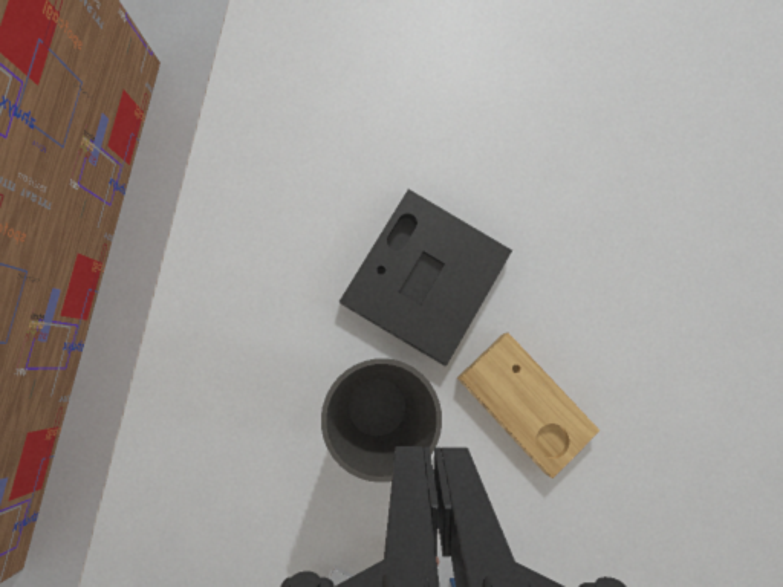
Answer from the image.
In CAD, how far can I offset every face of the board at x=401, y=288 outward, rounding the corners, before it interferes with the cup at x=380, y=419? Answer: 1.0 inches
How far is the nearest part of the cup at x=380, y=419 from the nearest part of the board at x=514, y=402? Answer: 1.5 inches
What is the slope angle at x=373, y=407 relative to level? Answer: 0 deg
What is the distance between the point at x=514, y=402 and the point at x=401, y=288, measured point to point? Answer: 4.6 inches
